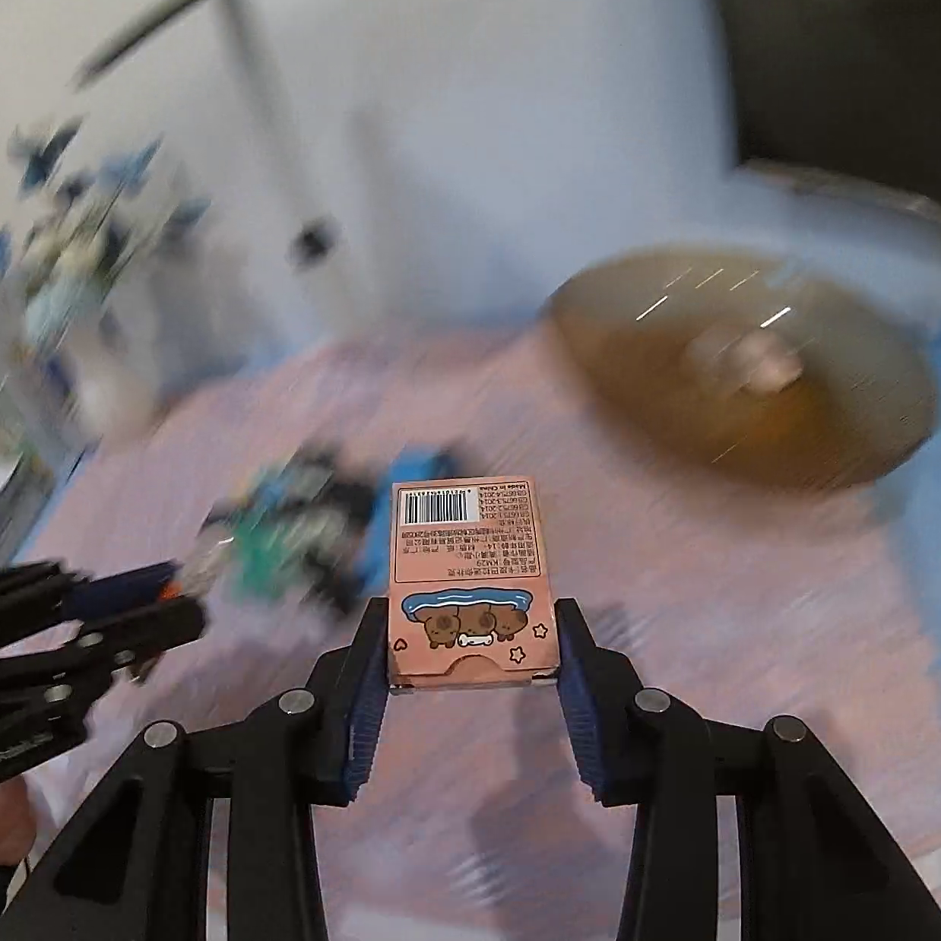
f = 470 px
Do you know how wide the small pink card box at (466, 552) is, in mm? Something like 38mm.
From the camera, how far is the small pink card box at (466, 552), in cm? I'd estimate 11.1cm.
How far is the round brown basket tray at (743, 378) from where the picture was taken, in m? The round brown basket tray at (743, 378) sits about 0.291m away.
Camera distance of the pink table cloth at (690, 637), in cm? That's 18.5cm.
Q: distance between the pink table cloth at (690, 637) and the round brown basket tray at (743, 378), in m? About 0.208m, straight-line.
